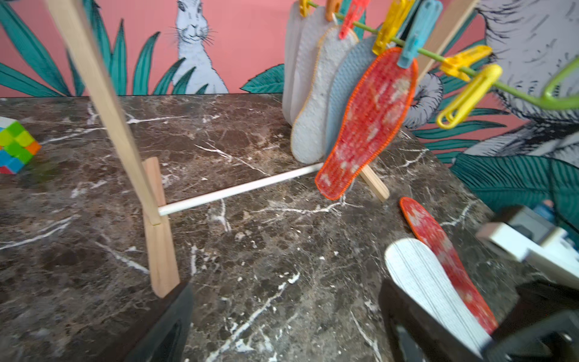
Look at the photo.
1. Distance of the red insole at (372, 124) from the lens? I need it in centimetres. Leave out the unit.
27.7
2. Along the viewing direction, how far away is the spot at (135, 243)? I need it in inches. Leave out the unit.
11.1
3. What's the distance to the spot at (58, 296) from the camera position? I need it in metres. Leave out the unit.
0.230
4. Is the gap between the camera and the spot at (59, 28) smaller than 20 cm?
yes
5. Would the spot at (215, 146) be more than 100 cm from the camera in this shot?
no
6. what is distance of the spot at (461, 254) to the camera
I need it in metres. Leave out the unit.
0.406
